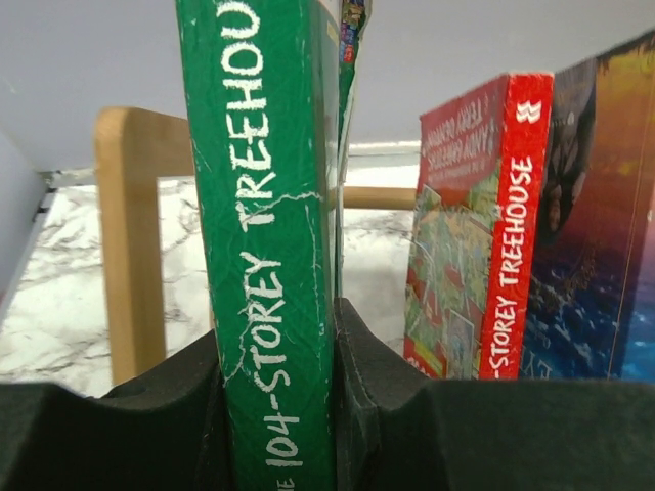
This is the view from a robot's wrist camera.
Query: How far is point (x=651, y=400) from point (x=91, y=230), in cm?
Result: 49.3 centimetres.
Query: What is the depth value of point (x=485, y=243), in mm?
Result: 165 millimetres.
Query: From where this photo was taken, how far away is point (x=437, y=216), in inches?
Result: 9.2 inches.
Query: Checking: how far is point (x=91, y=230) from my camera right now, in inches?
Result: 17.6 inches.
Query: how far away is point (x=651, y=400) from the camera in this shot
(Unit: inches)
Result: 1.3 inches.
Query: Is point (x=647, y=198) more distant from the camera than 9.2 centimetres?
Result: Yes.
